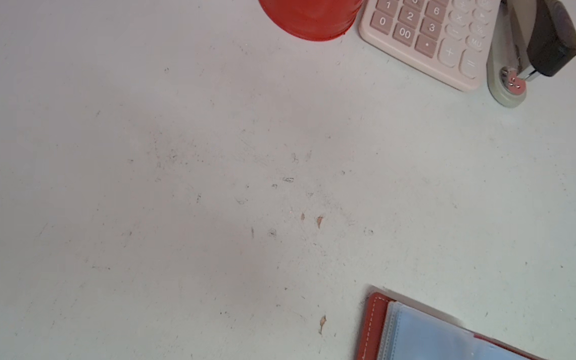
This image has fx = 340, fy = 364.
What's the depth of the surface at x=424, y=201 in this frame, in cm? 26.7 cm
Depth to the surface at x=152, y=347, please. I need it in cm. 18.7 cm
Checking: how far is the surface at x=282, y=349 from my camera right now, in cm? 20.5 cm
